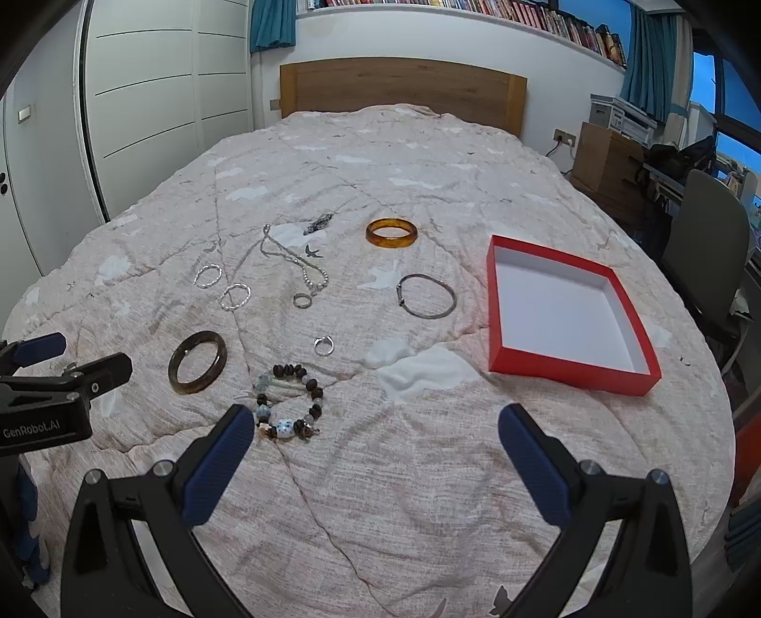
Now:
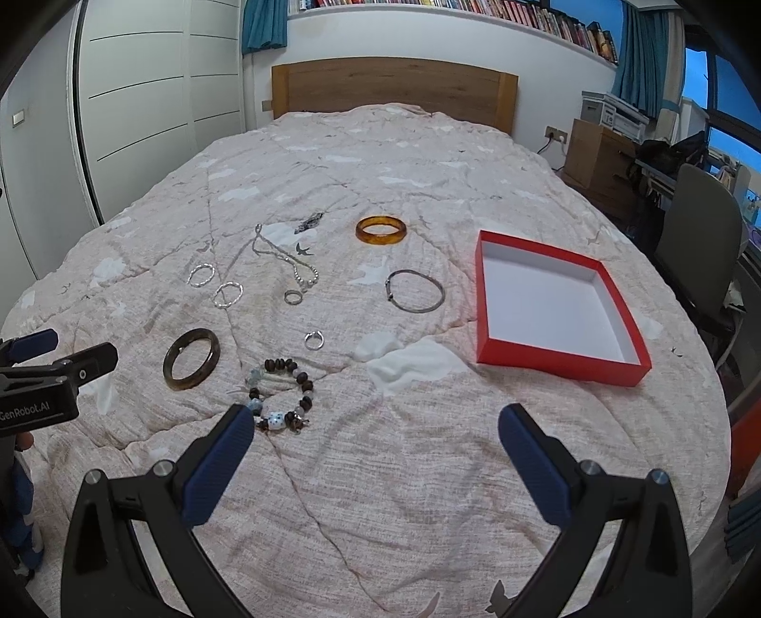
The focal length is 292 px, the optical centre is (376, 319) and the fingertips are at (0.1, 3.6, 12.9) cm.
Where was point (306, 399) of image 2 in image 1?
[316, 407]
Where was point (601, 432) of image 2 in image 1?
[611, 443]
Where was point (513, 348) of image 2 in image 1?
[525, 356]
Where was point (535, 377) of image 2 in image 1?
[547, 387]
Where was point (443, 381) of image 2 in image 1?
[456, 390]
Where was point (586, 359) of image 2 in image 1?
[597, 369]
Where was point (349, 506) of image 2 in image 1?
[360, 517]
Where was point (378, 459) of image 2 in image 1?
[389, 470]
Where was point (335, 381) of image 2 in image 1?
[345, 388]
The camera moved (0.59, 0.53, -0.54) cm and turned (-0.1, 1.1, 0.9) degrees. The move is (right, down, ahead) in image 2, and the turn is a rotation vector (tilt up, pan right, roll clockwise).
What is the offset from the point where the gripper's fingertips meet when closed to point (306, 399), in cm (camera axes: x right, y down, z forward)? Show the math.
In image 1: (316, 407)
Lens distortion: small
Corrected for the turn = (316, 407) rotated by (0.1, -1.1, -0.9) degrees = (312, 408)
Parallax in y = 408 - 399 = 9 px, too small to triangulate
Estimated depth ≈ 22.2 cm
Right of the camera ≈ -5.6 cm
Down from the camera ≈ 6.3 cm
From the fingertips = (right, down, depth) - fingertips = (-5.6, 6.3, 22.2) - (0.1, 3.6, 12.9) = (-5.7, 2.7, 9.3) cm
Between the fingers? no
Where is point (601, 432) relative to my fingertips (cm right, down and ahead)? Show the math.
In image 1: (611, 443)
Lens distortion: too large to triangulate
Estimated depth ≈ 19.1 cm
Right of the camera ≈ 20.4 cm
Down from the camera ≈ 10.2 cm
From the fingertips = (right, down, depth) - fingertips = (20.4, 10.2, 19.1) - (0.1, 3.6, 12.9) = (20.3, 6.6, 6.2) cm
Between the fingers? no
